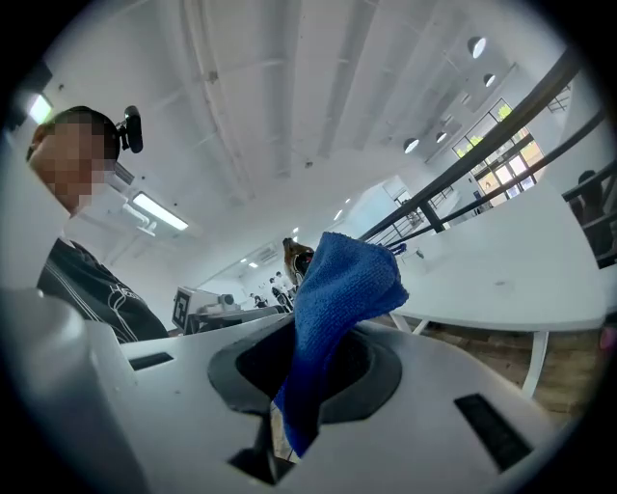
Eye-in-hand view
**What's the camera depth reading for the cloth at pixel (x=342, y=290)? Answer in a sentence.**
I'd say 0.08 meters.

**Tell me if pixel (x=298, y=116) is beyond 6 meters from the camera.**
no

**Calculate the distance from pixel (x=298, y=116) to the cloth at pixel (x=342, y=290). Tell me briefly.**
Approximately 3.74 meters.

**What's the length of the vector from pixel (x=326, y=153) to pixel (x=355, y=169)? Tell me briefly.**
Estimated: 1.13 meters.

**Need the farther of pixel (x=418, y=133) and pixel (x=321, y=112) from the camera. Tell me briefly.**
Pixel (x=418, y=133), I'd say.

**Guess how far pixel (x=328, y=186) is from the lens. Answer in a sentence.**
I'd estimate 4.28 meters.

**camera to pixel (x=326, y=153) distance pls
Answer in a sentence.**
The camera is 4.13 meters from pixel (x=326, y=153).

